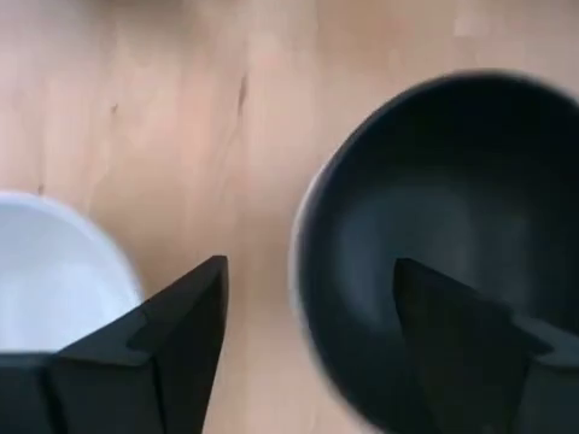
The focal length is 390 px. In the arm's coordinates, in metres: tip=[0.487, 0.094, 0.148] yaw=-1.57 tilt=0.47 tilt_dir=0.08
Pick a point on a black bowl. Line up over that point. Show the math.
Black bowl: pixel (524, 188)
Spot straight below the gripper: (294, 265)
Offset right in the image: about 0.119 m
Offset up in the image: about 0.042 m
Image right, in the arm's axes = (cos(yaw), sin(yaw)) = (cos(-1.57), sin(-1.57)) = (0.001, -1.000)
Image up, in the arm's axes = (-sin(yaw), cos(yaw)) = (1.000, 0.001)
Move = offset right * image right + offset up * image up = 0.119 * (0.001, -1.000) + 0.042 * (1.000, 0.001) = (0.042, -0.119) m
Target = tip + move = (0.487, 0.094) + (0.042, -0.119) = (0.529, -0.025) m
Length of the move = sqrt(0.042^2 + (-0.119)^2) = 0.126 m
Lined up to begin with (within 0.02 m)? 0.126 >= 0.02, so no
